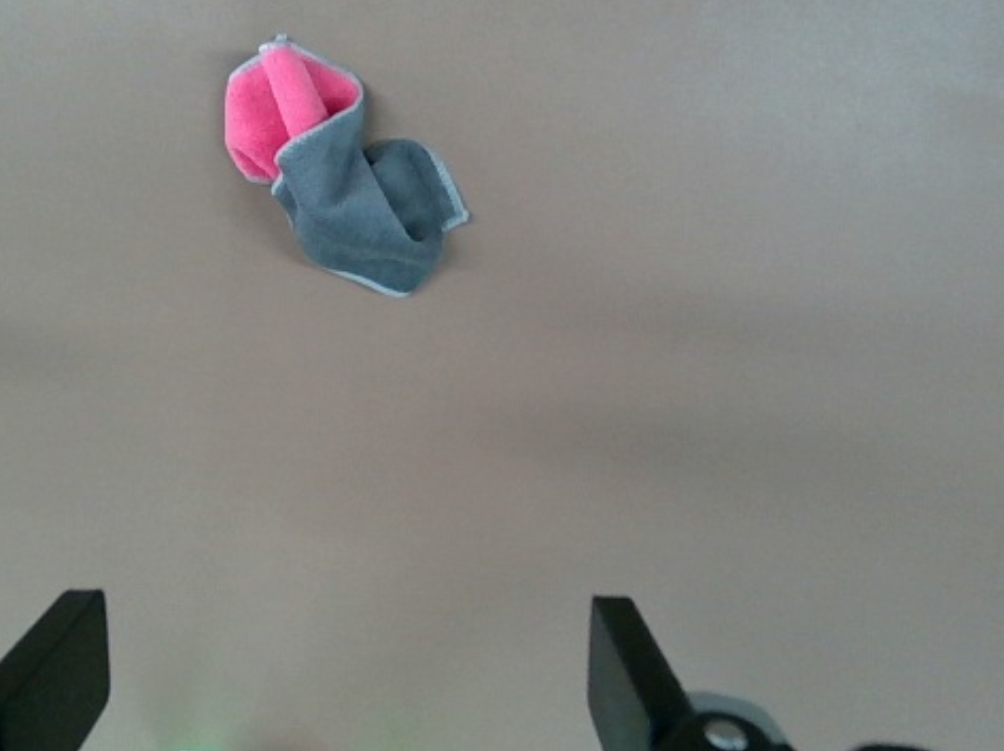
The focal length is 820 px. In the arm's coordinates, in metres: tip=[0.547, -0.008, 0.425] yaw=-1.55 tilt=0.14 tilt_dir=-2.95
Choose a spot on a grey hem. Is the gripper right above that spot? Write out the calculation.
Grey hem: pixel (370, 276)
Spot straight below the gripper: (373, 256)
Offset right in the image ≈ -0.002 m
Offset up in the image ≈ -0.022 m
Image right, in the arm's axes = (cos(yaw), sin(yaw)) = (cos(-1.55), sin(-1.55)) = (0.021, -1.000)
Image up, in the arm's axes = (-sin(yaw), cos(yaw)) = (1.000, 0.021)
Move = offset right × image right + offset up × image up = -0.002 × (0.021, -1.000) + (-0.022) × (1.000, 0.021) = (-0.022, 0.002) m
Target = tip + move = (0.547, -0.008) + (-0.022, 0.002) = (0.525, -0.006) m
Length of the move = √((-0.022)² + 0.002²) = 0.022 m
Lined up (within 0.02 m)? 0.022 ≥ 0.02, so no
